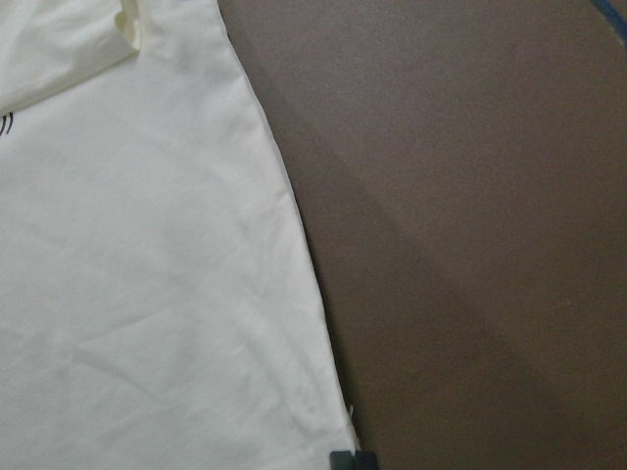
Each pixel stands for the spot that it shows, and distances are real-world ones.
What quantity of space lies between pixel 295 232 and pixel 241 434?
103mm

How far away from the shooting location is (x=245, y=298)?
23.5 cm

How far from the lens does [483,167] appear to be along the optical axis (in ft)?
0.723

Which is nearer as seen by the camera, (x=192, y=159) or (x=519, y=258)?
(x=519, y=258)

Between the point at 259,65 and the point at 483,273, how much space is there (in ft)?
0.546

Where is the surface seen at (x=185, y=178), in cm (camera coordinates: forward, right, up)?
(25.5, -7.3, 3.1)

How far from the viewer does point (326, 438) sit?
210mm

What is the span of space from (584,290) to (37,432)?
28.9 centimetres

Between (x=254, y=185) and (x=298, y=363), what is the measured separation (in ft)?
0.315

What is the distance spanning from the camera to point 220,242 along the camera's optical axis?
9.58 inches

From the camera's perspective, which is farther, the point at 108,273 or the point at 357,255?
the point at 108,273

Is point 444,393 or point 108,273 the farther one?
point 108,273

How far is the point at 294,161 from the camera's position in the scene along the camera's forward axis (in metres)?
0.243

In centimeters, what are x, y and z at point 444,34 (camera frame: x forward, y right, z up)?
(23.7, 6.8, 10.4)

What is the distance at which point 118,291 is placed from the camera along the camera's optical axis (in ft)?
0.829

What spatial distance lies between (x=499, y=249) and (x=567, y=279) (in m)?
0.032

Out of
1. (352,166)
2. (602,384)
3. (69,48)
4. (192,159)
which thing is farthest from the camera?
(69,48)

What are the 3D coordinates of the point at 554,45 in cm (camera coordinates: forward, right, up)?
(22.3, 11.8, 9.3)

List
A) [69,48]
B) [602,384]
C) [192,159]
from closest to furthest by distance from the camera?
[602,384], [192,159], [69,48]

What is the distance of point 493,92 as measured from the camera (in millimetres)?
226

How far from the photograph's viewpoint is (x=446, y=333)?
0.692 ft

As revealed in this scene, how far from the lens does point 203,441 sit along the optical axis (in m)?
0.227

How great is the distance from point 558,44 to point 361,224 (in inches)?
5.17
